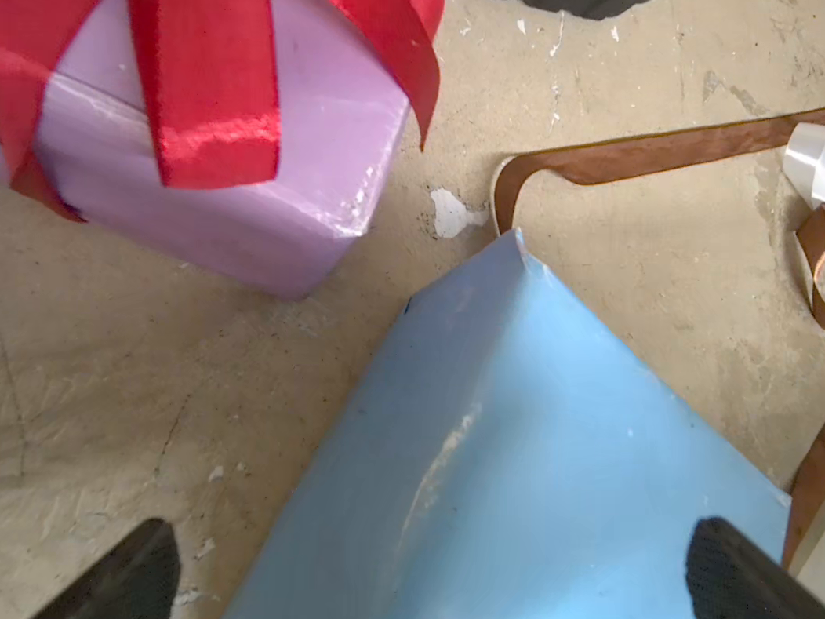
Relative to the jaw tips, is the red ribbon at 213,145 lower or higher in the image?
higher

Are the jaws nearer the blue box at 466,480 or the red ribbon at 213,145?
the blue box

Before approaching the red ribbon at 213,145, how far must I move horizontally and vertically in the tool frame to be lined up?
left: 41 mm, then up: 61 mm

